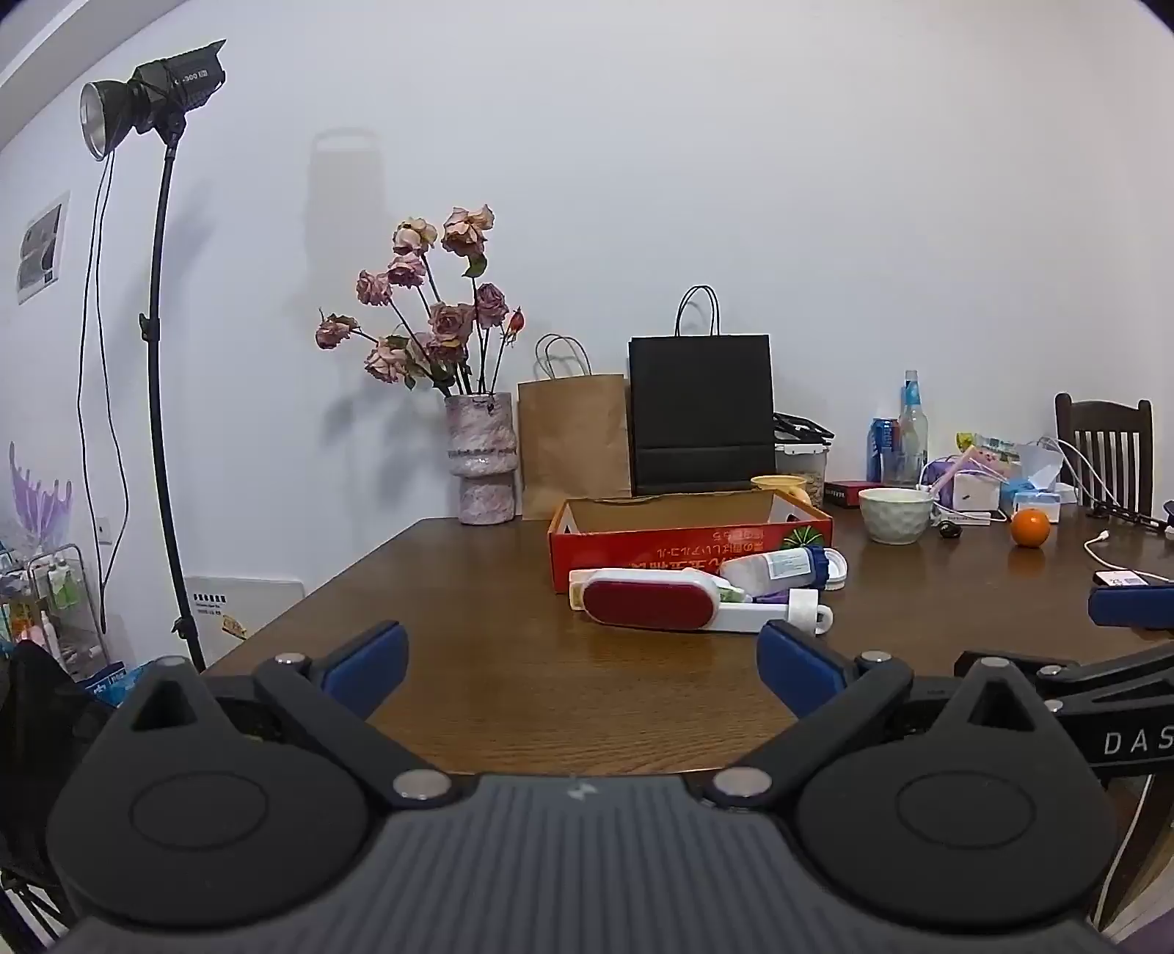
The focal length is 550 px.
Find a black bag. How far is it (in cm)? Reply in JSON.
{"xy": [703, 392], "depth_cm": 94.7}
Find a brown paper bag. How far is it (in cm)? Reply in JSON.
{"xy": [572, 422], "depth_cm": 102.0}
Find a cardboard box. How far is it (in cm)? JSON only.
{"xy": [670, 531], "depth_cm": 59.8}
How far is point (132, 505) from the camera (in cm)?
117.4
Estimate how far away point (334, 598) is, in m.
0.62
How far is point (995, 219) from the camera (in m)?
0.93
